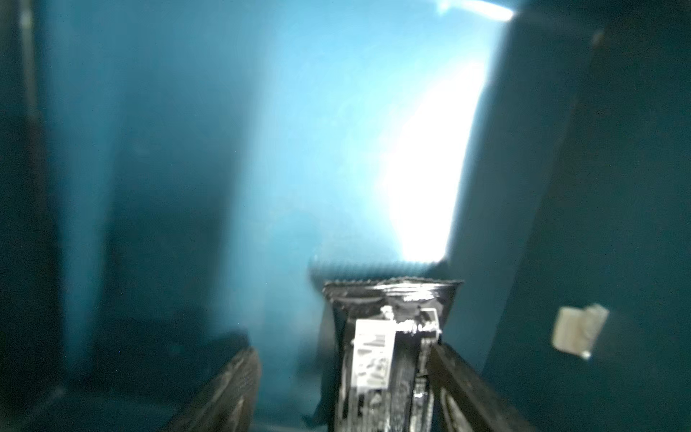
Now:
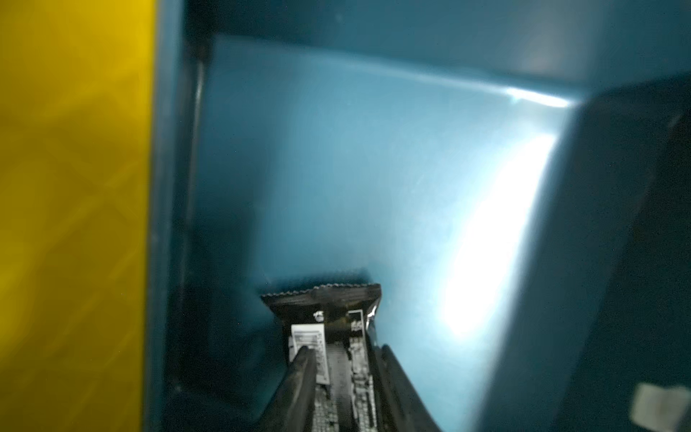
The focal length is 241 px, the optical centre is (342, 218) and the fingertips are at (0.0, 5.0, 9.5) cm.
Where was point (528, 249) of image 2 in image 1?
[467, 183]
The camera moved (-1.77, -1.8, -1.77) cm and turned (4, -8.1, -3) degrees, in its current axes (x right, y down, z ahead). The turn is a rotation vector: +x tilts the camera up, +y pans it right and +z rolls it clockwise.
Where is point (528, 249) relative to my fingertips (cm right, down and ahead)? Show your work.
In image 1: (467, 183)
Lens distortion: small, but non-square pixels can throw off triangulation
Depth ≈ 10.1 cm
Right of the camera = (x - centre x) · depth / focal length = (528 - 342) · 10.1 / 241 = 7.8 cm
Down from the camera = (y - centre y) · depth / focal length = (249 - 218) · 10.1 / 241 = 1.3 cm
From the fingertips = (right, down, depth) - fingertips = (7.8, 1.3, 10.1) - (0.0, 5.0, 9.5) = (7.8, -3.7, 0.6) cm
Would closing now pinch that exact spot? no
